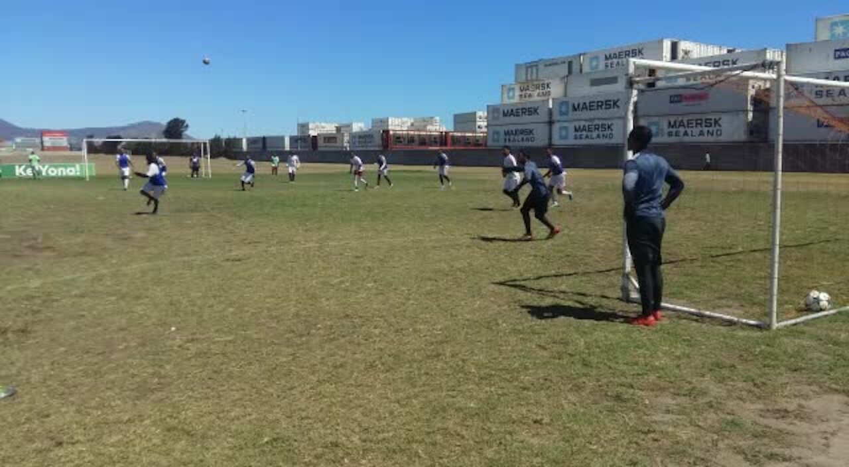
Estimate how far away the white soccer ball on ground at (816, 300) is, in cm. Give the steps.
Edge pixels: (804, 301), (831, 301)
Real size ≈ 28.1 cm
Size in the image = 831 - 804 = 27 px
Focal length ≈ 690 px
Depth = focal length * real size / size in the image = 690 * 28.1 / 27 = 718.1 cm
